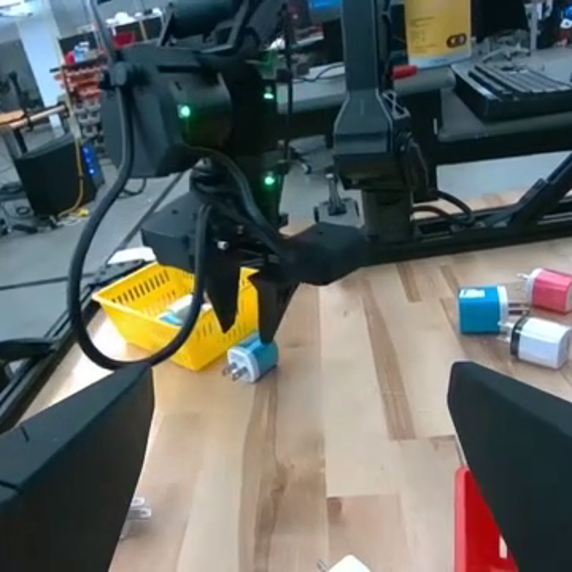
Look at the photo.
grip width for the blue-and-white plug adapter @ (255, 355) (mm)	43
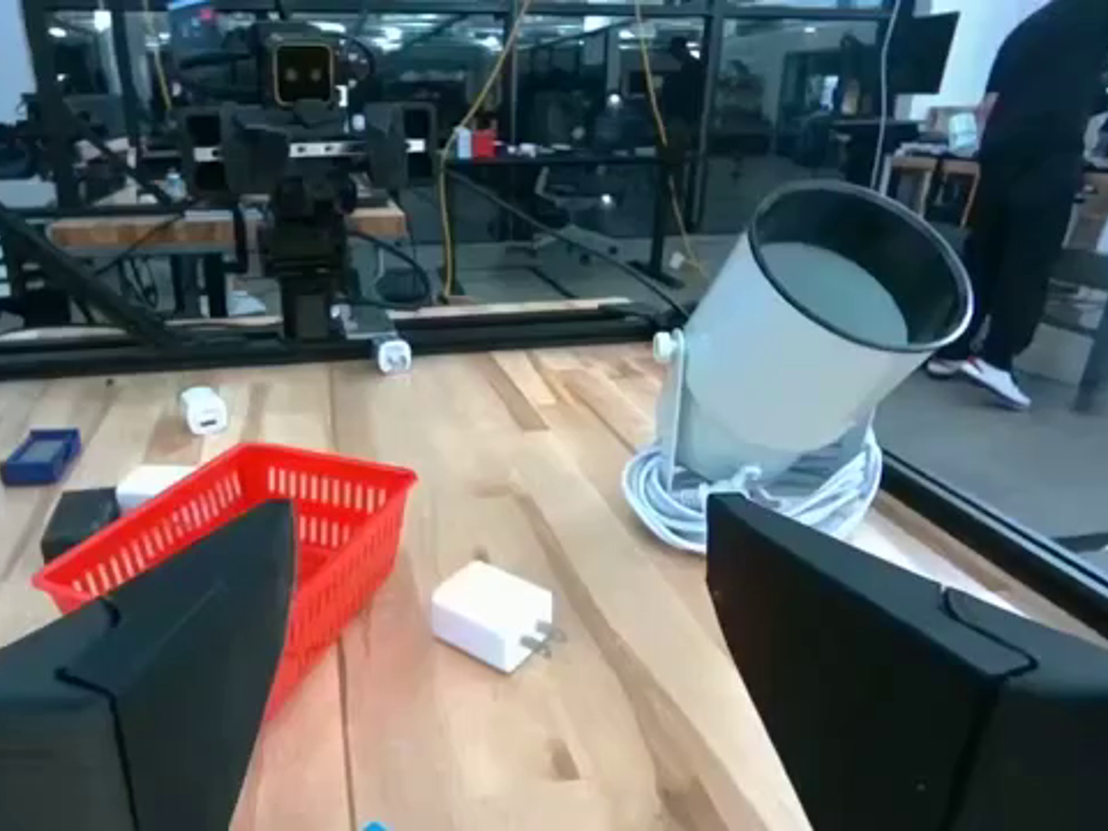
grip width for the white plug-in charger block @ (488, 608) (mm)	40
